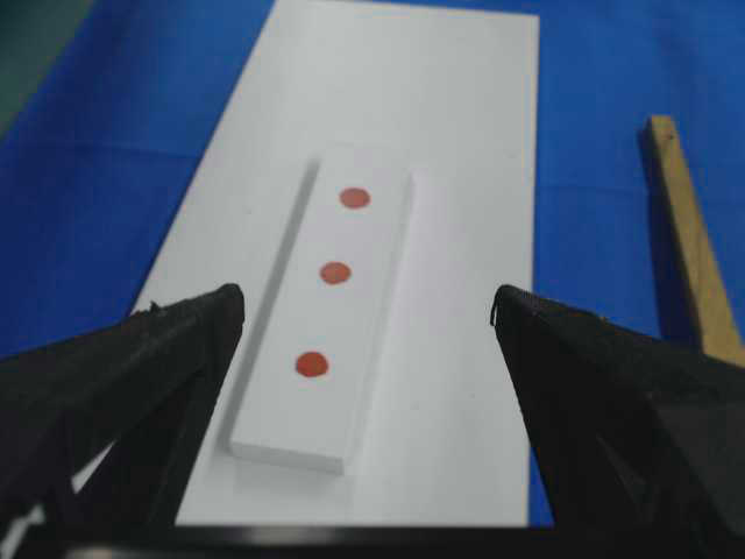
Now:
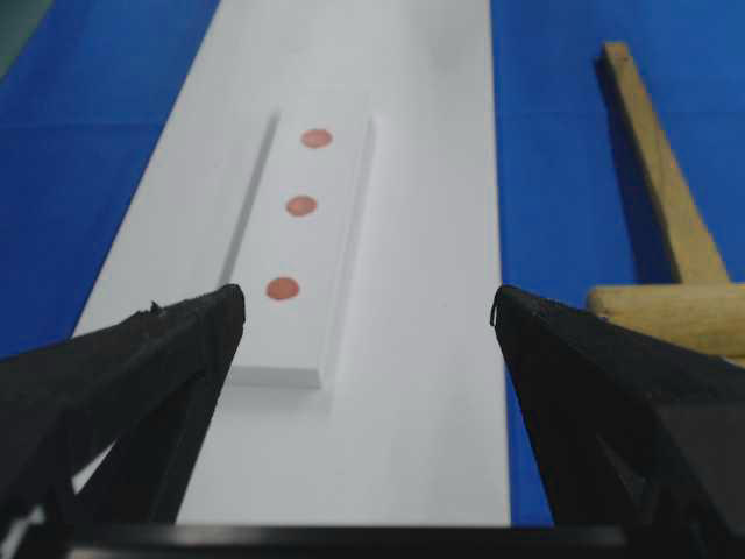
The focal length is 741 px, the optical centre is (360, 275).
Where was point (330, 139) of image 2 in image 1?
[367, 200]
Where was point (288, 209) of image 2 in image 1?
[321, 275]
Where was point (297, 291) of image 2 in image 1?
[326, 369]
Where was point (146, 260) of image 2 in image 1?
hidden
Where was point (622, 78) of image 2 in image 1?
[666, 160]
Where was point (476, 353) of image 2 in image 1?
[500, 452]
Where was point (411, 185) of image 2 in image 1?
[446, 256]
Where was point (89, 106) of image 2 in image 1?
[124, 129]
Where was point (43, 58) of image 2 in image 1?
[80, 69]
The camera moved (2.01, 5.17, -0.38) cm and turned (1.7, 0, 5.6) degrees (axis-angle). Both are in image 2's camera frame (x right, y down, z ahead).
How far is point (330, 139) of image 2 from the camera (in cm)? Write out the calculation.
In image 1: (367, 200)
Lens distortion: small
Without the rotation = (367, 200) rotated by (-1.7, 0, -5.6) degrees = (361, 222)
Shift in y = 222 - 139 = 83 px
Pixels from centre = 222 - 275 = -53 px
Depth = (focal length * move down - pixels from centre * move ahead) / shift = (741 * 5.17 - (-53) * (-0.38)) / 83 = (3830.97 - 20.14) / 83 = 3810.83 / 83 = 45.9 cm
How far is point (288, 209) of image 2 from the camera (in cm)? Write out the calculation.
In image 1: (321, 275)
Lens distortion: small
Without the rotation = (321, 275) rotated by (-1.7, 0, -5.6) degrees = (322, 301)
Shift in y = 301 - 209 = 92 px
Pixels from centre = 301 - 275 = 26 px
Depth = (focal length * move down - pixels from centre * move ahead) / shift = (741 * 5.17 - 26 * (-0.38)) / 92 = (3830.97 - (-9.88)) / 92 = 3840.85 / 92 = 41.7 cm
